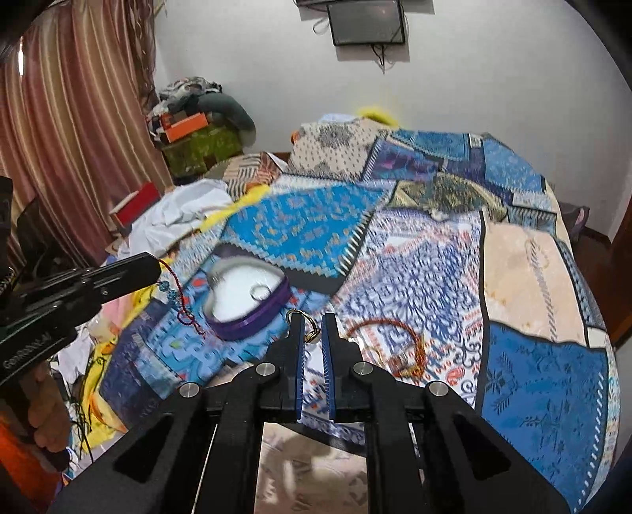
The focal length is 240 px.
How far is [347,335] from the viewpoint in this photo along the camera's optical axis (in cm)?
18.9

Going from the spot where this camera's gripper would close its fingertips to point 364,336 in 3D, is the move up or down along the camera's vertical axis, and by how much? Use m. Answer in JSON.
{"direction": "down", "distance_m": 0.024}

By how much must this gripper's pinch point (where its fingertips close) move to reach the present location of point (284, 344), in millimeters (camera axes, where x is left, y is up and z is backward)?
(10, 4, 37)

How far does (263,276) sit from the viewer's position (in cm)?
27.8

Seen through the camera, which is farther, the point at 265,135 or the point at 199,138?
the point at 265,135

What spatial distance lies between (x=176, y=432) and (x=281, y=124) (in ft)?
5.801

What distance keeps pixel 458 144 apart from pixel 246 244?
0.714m

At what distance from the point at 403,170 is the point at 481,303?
498 millimetres

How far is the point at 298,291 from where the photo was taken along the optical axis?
28.4 cm

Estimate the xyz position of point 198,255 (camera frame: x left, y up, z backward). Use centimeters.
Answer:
(18.4, 1.0, -38.4)

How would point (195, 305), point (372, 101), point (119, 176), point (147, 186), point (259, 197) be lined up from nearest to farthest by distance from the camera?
point (195, 305) < point (259, 197) < point (147, 186) < point (372, 101) < point (119, 176)

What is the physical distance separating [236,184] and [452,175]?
843 mm

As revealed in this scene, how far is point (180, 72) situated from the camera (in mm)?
1362

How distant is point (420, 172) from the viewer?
0.583m

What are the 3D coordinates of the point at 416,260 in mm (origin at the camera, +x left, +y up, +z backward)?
(-107, 1, -226)

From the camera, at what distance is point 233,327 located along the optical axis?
232mm

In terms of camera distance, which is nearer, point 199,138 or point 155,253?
point 155,253

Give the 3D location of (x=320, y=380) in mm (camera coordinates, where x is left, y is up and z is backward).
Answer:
(-10, -88, -166)

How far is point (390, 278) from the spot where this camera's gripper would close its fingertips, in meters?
0.116

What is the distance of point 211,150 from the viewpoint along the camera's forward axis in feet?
4.683

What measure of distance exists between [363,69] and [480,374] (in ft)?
4.874

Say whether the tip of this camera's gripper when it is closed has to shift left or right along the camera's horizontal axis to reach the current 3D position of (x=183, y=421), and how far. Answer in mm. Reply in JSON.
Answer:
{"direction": "left", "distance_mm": 33}

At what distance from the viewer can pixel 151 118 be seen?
1.325 meters

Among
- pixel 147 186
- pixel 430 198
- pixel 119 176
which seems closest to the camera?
pixel 430 198

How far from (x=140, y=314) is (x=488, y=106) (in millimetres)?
1675

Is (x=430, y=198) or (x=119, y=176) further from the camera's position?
(x=119, y=176)

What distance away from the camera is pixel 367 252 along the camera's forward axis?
1.008ft
